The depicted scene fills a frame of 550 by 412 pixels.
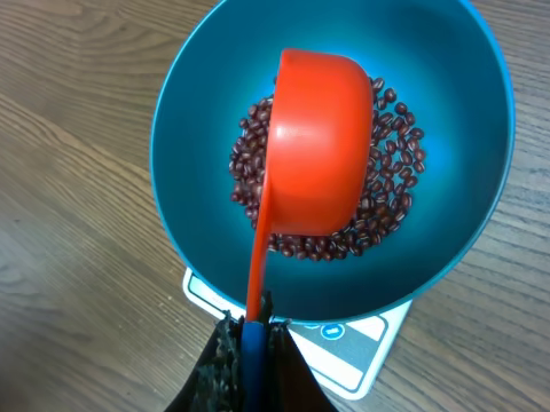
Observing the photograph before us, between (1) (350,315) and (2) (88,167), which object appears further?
(2) (88,167)

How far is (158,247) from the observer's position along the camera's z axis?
31.8 centimetres

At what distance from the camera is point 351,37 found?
0.700ft

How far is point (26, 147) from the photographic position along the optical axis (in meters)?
0.393

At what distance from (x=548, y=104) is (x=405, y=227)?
11.4 centimetres

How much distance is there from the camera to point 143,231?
1.067ft

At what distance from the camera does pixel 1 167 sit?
1.339 feet

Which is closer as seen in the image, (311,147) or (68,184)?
(311,147)

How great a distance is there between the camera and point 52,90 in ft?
1.255

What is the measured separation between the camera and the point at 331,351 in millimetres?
241

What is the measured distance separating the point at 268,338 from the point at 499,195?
10.2 centimetres

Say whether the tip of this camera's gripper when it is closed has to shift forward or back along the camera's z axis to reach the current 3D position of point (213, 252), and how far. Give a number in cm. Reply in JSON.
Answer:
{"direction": "forward", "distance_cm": 10.7}

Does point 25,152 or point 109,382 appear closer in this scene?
point 109,382

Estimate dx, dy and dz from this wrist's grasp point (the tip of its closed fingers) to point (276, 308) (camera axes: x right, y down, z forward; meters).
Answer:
(0.004, 0.013, 0.077)

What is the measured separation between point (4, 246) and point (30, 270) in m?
0.052

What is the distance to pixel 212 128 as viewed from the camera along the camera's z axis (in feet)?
0.759

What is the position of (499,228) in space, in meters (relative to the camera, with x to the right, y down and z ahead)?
(0.134, 0.013, 0.225)

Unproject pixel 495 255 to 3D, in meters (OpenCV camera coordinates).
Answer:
(0.131, 0.030, 0.225)

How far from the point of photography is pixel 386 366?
244 mm

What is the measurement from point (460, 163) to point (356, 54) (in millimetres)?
88

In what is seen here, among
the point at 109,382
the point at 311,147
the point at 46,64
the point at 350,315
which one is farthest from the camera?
the point at 46,64

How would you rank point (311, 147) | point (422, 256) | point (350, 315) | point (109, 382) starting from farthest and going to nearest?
point (109, 382) → point (422, 256) → point (350, 315) → point (311, 147)

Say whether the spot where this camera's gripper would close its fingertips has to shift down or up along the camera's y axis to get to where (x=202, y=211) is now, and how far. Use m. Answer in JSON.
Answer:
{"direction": "up", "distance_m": 0.031}

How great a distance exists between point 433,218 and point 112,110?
0.981 ft

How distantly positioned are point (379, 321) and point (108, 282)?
0.801ft

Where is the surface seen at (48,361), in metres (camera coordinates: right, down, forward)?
(-0.226, 0.155, 0.362)

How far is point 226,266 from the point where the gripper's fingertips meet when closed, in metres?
0.105
